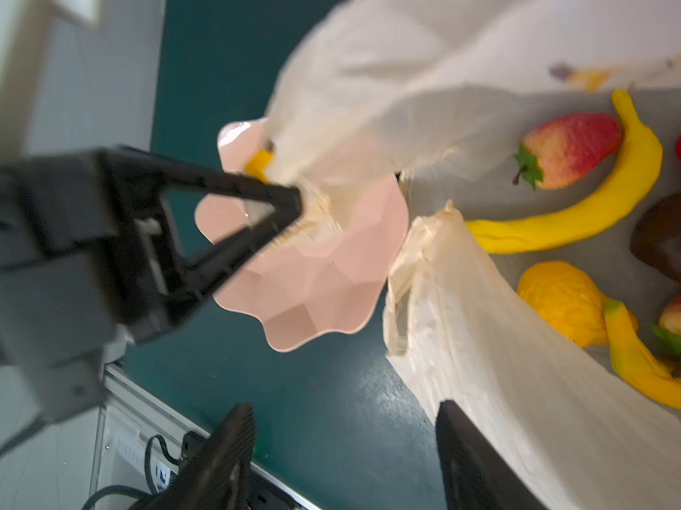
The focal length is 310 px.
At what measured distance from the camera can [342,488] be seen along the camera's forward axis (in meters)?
0.364

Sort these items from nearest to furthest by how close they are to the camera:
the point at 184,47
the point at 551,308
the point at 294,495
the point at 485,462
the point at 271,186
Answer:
the point at 485,462 → the point at 271,186 → the point at 551,308 → the point at 294,495 → the point at 184,47

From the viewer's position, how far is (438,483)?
1.046 ft

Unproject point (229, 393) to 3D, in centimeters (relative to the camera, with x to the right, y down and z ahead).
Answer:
(-16.1, 18.6, 43.8)

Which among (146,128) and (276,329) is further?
(146,128)

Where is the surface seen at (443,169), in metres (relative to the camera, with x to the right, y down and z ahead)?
(0.104, -0.081, 0.312)

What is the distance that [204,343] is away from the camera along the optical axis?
46.0cm

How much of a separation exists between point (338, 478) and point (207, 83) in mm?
531

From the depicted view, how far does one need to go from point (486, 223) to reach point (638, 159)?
4.44 inches

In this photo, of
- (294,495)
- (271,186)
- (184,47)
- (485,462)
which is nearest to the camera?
(485,462)

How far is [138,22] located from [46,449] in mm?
712

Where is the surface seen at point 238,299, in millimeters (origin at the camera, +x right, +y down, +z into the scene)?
(-119, 48, 351)

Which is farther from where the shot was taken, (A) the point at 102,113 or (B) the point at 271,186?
(A) the point at 102,113

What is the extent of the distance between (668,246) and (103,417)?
0.831m

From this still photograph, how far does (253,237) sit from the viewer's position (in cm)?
14.3

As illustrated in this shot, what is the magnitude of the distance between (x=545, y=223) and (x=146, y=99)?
2.016 ft

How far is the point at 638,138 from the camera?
0.239m

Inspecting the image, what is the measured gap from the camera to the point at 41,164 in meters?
0.087

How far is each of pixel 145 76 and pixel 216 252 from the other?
1.783ft

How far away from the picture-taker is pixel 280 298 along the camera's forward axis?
0.347 metres

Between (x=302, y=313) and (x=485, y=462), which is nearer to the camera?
(x=485, y=462)

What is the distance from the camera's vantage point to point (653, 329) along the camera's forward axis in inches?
9.43

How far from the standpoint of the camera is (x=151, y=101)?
524 mm
